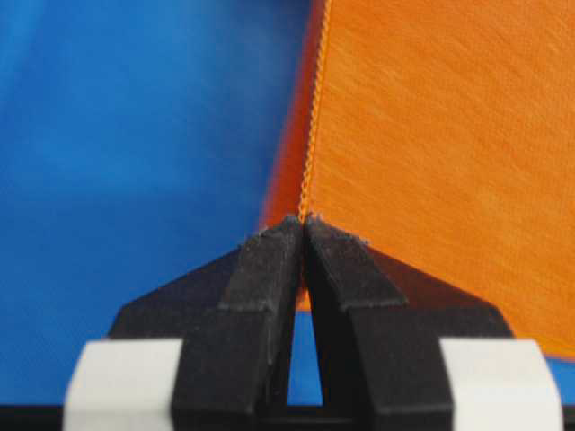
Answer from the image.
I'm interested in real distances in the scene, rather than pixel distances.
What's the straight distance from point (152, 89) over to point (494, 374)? 18.2 cm
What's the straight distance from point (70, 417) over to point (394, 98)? 17.3 cm
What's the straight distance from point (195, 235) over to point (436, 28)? 12.0 cm
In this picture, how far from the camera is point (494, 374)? 6.5 cm
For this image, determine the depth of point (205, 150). 21.5 cm
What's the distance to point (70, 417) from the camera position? 6.3 cm
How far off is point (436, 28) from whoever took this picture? 21.6 cm
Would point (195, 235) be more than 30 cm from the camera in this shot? No
